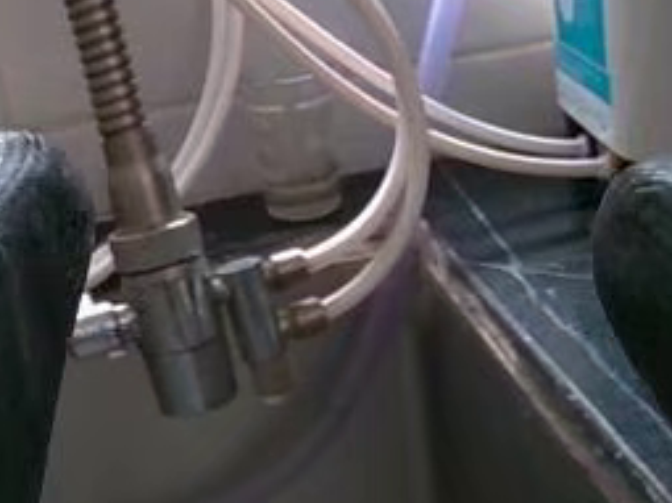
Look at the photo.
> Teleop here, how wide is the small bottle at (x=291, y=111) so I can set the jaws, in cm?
3.0 cm.
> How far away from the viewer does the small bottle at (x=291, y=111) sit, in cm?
41.7 cm.
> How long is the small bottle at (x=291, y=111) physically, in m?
0.061 m.
